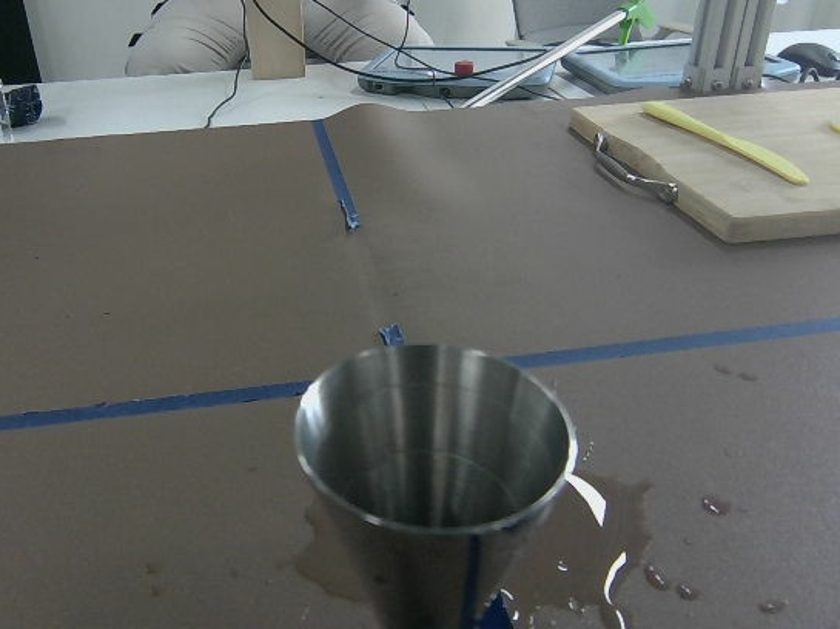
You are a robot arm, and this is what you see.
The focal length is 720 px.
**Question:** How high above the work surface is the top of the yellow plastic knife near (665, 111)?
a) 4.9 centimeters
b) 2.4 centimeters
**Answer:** b)

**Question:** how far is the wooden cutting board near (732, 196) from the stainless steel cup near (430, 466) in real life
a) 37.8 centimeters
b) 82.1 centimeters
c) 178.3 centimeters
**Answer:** a)

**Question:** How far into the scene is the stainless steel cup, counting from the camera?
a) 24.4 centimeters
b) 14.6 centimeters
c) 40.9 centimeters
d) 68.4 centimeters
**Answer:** b)

